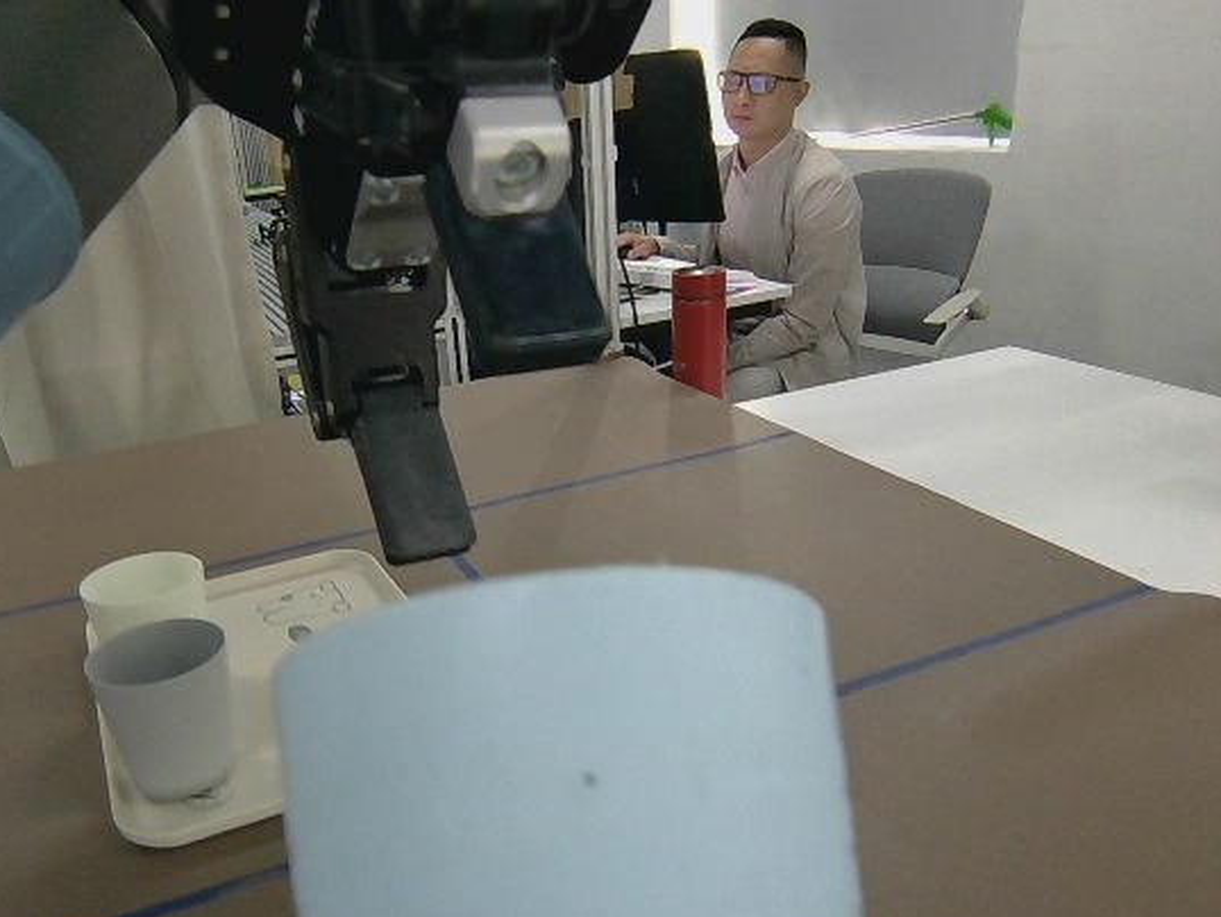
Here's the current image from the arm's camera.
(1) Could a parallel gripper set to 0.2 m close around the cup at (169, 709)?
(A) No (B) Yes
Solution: (B)
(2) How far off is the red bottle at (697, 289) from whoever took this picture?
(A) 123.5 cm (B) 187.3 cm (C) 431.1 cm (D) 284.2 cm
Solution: (A)
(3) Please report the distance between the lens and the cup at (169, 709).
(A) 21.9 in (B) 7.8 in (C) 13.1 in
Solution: (A)
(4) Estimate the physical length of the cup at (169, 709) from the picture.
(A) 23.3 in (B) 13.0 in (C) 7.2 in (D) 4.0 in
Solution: (D)
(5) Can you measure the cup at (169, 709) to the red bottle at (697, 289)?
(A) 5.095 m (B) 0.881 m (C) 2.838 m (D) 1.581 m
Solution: (B)
